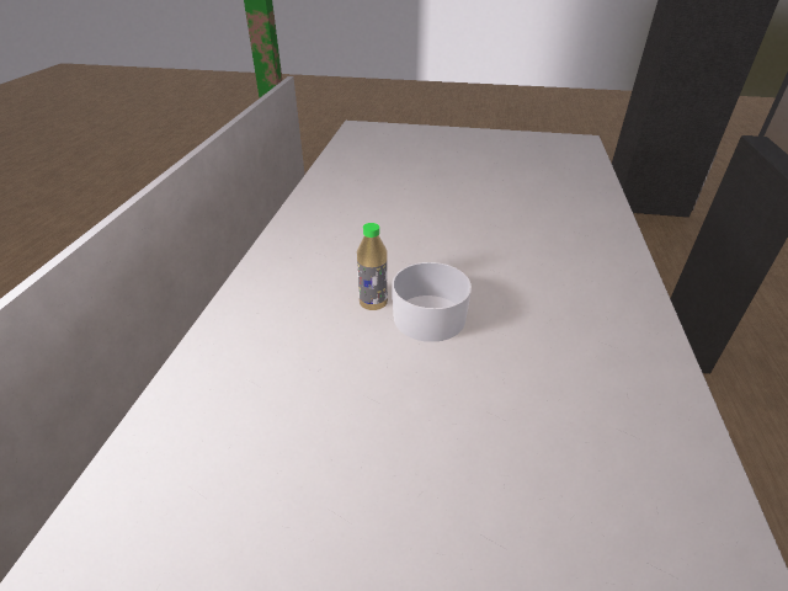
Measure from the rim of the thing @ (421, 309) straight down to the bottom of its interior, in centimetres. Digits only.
7.7

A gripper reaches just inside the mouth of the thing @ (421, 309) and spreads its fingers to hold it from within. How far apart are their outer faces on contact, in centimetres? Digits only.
13.8

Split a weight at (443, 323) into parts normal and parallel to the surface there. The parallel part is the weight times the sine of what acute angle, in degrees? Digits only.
88

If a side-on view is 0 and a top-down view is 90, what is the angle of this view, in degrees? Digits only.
38

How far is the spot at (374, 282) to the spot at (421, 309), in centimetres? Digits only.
12.3

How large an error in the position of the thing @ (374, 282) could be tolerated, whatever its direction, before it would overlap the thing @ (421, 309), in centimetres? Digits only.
2.0

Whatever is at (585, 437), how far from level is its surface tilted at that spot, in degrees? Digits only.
0

